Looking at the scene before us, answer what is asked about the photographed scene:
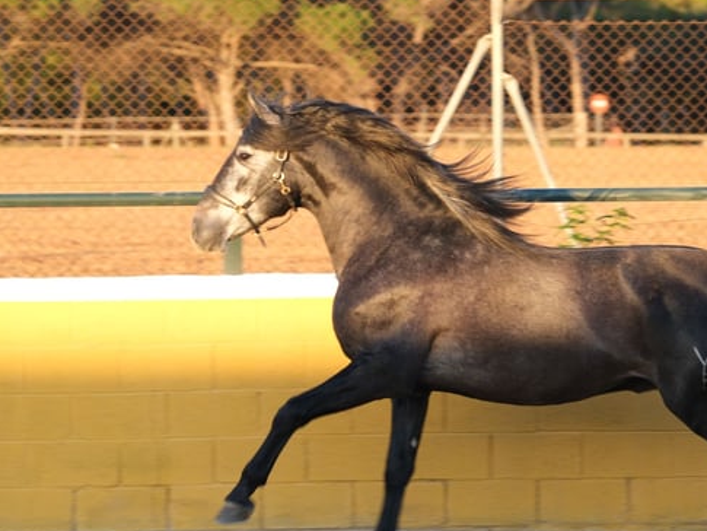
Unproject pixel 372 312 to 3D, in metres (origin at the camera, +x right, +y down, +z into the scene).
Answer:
(0.07, 0.18, 11.80)

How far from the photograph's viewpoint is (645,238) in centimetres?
2357

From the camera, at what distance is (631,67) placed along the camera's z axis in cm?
1985

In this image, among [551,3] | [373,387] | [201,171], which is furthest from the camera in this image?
[551,3]

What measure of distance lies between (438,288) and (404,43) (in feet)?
23.8

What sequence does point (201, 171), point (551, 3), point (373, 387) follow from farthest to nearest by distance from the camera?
point (551, 3), point (201, 171), point (373, 387)

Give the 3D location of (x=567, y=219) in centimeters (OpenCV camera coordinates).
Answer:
(98, -21, 1446)

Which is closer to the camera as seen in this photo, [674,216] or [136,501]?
[136,501]

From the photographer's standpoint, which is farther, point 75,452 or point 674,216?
point 674,216

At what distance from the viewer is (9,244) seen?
25.3 metres

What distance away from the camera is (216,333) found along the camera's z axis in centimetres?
1340

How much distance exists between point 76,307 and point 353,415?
126 cm

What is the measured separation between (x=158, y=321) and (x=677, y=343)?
8.97 feet

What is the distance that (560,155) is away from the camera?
1976cm

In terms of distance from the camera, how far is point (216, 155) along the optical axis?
63.1 ft

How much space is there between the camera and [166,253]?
2403cm

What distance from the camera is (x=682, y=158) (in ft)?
66.7

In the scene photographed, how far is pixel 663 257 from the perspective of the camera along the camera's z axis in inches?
470

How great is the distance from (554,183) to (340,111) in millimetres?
6132

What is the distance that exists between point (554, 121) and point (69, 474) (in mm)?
6796

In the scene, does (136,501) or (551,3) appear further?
(551,3)

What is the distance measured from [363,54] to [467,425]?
5784 millimetres

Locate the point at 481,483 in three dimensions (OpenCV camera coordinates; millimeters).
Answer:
(544, 924, 13421)
